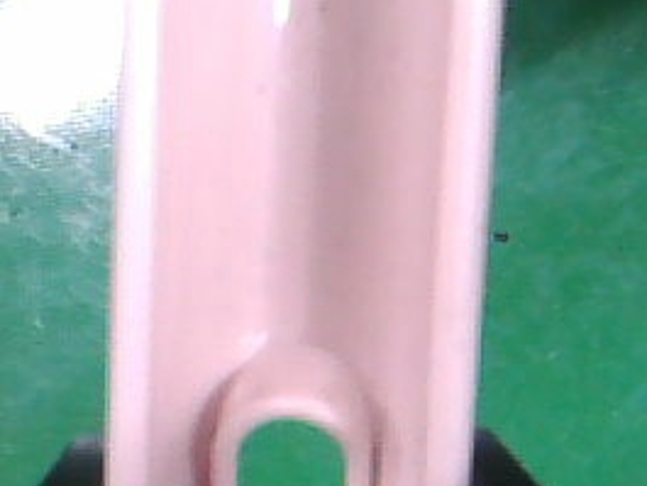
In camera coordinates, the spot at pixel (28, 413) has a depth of twenty-four centimetres.
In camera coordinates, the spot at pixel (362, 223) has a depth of twelve centimetres.
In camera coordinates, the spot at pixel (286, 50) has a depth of twelve centimetres.
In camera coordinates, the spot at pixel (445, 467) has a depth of ten centimetres.
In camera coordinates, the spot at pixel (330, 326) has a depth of twelve centimetres.
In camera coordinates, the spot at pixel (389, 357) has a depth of eleven centimetres.
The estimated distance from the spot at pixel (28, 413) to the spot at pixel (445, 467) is fifteen centimetres.
